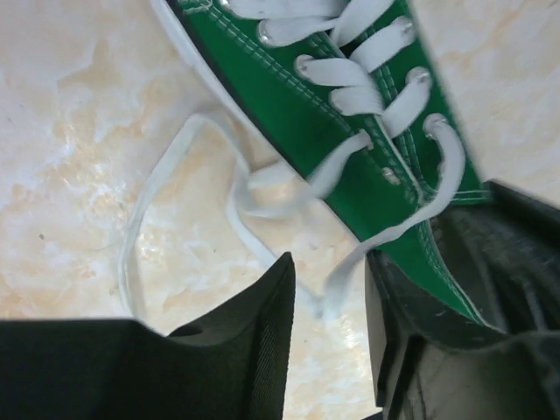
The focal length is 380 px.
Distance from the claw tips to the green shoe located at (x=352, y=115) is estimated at six centimetres.
